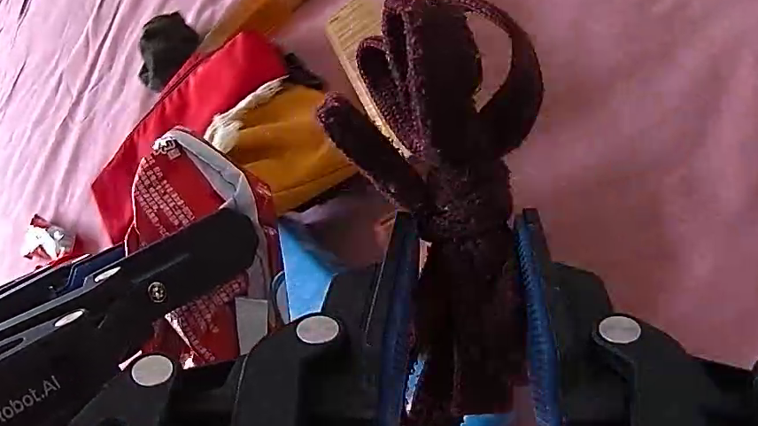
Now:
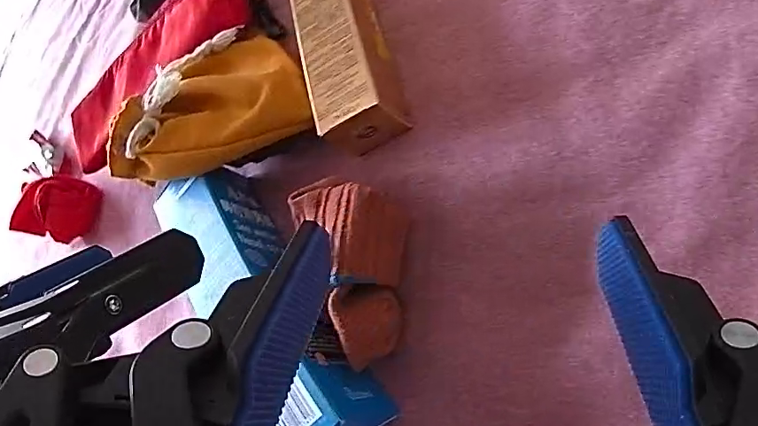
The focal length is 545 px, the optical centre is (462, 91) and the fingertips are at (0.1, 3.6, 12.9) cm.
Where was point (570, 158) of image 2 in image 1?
[630, 148]
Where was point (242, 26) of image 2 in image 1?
[285, 76]
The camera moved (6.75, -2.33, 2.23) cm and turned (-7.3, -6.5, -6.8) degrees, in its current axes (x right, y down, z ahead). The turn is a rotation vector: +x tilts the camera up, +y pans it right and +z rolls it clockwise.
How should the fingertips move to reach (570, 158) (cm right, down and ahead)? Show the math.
In image 1: (630, 148)
Lens distortion: small
With the camera's turn undone = (630, 148) rotated by (7.3, 6.5, 6.8) degrees = (695, 103)
Disparity in x = 695 - 570 = 125 px
Pixels from centre = 695 - 462 = 233 px
Depth = (focal length * move right - pixels from centre * move ahead) / disparity = (545 * 6.75 - 233 * 2.23) / 125 = (3678.75 - 519.59) / 125 = 3159.16 / 125 = 25.3 cm
Right of the camera = (x - centre x) * depth / focal length = (570 - 462) * 25.3 / 545 = 5.0 cm
Down from the camera = (y - centre y) * depth / focal length = (158 - 91) * 25.3 / 545 = 3.1 cm
From the fingertips = (right, down, depth) - fingertips = (5.0, 3.1, 25.3) - (0.1, 3.6, 12.9) = (4.9, -0.5, 12.4) cm
Between the fingers? no
